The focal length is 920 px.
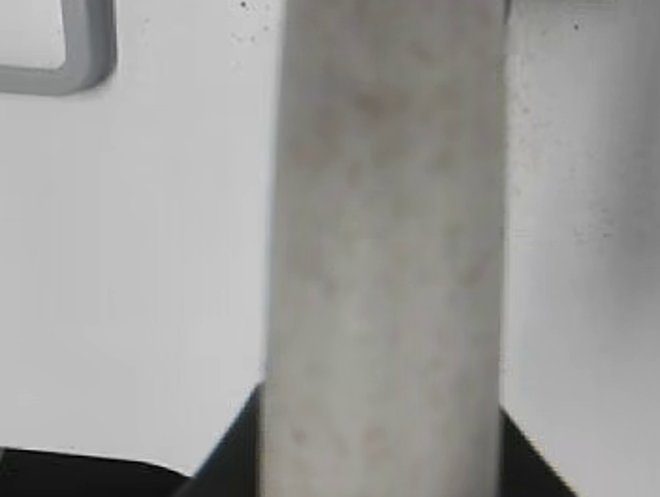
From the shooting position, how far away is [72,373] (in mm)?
309

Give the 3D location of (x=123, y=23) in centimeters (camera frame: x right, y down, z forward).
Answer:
(-5.7, -6.2, 26.1)

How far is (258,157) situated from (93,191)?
5.3cm

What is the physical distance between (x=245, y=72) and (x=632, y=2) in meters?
0.105

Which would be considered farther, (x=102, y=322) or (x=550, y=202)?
(x=102, y=322)

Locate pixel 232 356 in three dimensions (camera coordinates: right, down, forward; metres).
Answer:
(-0.031, 0.035, 0.296)

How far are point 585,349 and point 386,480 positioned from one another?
20.6cm

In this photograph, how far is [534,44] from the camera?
0.243m

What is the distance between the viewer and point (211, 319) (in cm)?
29.2

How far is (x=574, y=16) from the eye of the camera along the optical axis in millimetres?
239

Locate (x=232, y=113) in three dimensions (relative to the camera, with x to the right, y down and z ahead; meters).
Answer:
(-0.028, -0.038, 0.265)

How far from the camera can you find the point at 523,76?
24.7 cm

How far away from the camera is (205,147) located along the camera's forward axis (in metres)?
0.271

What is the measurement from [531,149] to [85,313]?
0.149 meters

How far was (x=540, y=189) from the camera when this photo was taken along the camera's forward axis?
25.8 cm

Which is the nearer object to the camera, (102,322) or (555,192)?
(555,192)

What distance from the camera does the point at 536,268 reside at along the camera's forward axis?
0.877 feet

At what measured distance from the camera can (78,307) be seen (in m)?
0.298

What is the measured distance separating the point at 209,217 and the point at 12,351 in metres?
0.085

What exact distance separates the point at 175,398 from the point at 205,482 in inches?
8.51
